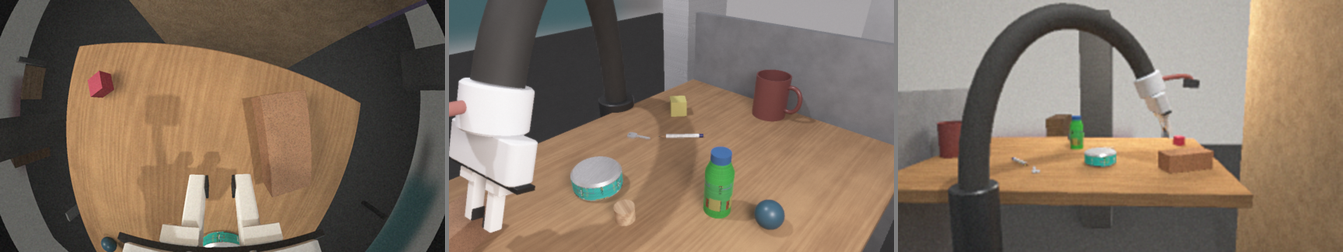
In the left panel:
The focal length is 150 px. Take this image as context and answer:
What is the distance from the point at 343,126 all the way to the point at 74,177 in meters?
0.565

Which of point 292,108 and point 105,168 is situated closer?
point 292,108

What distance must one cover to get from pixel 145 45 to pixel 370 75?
210.8 centimetres

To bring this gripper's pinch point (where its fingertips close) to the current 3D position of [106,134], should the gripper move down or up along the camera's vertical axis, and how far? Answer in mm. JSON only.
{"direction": "up", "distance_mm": 32}

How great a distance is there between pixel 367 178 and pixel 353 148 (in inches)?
28.45

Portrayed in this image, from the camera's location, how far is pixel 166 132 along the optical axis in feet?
0.648

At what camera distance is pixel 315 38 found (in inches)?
12.56

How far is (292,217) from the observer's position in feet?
0.723

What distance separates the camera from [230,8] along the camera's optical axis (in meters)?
0.302

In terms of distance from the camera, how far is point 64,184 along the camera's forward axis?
114.1 cm

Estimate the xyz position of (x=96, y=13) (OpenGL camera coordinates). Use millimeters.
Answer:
(-1449, 1291, -915)

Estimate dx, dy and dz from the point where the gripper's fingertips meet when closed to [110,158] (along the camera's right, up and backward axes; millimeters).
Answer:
(-190, -9, -78)

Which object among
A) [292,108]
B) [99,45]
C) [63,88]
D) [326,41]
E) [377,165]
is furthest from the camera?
[377,165]

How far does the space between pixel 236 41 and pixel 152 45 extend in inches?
16.01

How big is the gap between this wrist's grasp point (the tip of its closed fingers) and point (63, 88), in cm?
214.2

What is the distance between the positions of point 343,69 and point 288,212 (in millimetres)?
1530

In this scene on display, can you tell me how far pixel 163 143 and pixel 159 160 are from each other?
1.08 inches

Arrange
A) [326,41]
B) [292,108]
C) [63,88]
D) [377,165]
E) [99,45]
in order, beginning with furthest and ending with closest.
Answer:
[377,165], [63,88], [326,41], [99,45], [292,108]

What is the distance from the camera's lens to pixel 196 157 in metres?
0.202

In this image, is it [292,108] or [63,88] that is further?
[63,88]

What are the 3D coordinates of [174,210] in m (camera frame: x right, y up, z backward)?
(-0.079, -0.142, -0.213)

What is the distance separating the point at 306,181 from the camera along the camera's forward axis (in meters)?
0.164

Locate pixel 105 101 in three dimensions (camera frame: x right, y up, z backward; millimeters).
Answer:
(-193, 40, -189)

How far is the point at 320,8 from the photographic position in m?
0.198

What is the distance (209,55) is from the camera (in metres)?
0.187

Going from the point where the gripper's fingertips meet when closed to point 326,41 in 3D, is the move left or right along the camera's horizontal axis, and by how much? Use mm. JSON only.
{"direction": "right", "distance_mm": 303}
